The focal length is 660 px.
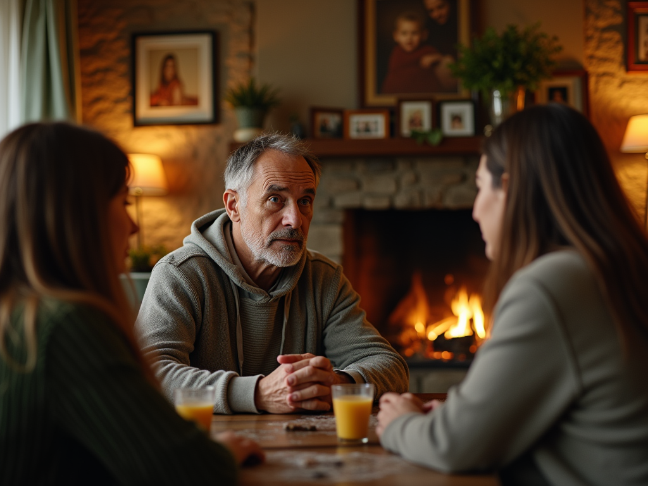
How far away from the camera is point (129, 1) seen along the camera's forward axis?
14.0ft

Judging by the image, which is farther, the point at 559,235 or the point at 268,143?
the point at 268,143

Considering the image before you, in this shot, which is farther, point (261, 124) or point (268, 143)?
point (261, 124)

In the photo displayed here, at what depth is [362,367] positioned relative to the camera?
1655mm

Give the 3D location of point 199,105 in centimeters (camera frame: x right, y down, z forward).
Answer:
(-80, -88, 420)

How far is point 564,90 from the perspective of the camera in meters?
3.97

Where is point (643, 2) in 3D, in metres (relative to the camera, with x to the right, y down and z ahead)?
(1.96, -1.47, 4.03)

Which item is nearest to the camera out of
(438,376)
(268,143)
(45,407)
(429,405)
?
(45,407)

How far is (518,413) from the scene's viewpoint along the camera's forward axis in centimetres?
92

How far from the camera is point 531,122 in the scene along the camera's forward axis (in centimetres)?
108

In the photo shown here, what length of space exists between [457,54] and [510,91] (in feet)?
1.74

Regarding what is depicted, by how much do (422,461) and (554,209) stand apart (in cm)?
44

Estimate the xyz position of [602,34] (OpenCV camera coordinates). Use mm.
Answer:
(1710, -1279, 4031)

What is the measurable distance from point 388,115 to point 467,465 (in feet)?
10.5

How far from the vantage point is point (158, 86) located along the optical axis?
4223 millimetres

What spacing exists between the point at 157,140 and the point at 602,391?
3710 millimetres

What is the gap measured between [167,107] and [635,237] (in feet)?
11.9

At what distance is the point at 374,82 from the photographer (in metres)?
4.03

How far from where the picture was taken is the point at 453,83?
3.98m

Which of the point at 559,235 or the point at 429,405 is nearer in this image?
the point at 559,235

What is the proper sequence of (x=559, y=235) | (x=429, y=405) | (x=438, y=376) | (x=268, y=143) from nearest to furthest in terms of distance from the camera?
(x=559, y=235), (x=429, y=405), (x=268, y=143), (x=438, y=376)

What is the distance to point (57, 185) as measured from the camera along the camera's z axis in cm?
90

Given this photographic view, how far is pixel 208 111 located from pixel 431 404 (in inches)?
129
